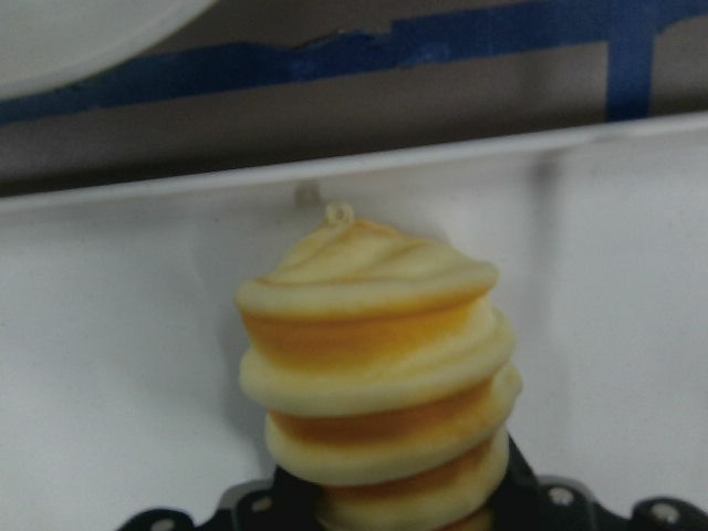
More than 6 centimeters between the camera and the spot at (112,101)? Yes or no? Yes.
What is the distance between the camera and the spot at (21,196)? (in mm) 129 millimeters.
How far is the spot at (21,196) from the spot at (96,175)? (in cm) 2.1 centimeters.
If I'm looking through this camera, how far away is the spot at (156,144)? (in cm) 12.3 centimeters.
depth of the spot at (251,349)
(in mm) 114 millimeters.
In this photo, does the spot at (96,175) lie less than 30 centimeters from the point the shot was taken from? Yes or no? Yes.
